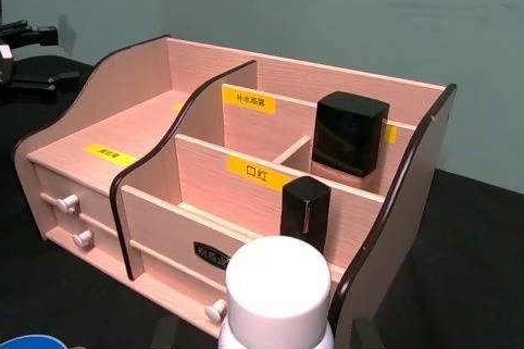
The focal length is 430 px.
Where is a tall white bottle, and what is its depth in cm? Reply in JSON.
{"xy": [275, 337], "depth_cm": 13.6}
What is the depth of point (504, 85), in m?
0.403
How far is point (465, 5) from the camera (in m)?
0.393
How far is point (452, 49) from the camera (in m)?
0.417
